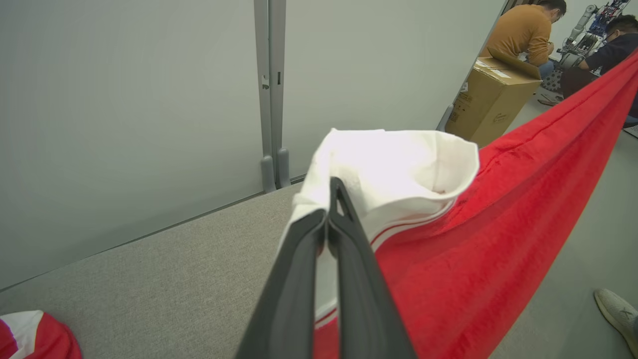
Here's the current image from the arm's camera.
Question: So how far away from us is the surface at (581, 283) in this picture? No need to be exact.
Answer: 417 millimeters

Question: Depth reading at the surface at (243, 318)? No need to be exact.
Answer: 310 millimeters

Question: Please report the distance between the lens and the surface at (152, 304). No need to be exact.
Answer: 310 millimeters

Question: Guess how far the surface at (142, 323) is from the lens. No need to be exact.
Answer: 292 millimeters

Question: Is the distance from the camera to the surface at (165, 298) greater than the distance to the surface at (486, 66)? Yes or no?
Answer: no

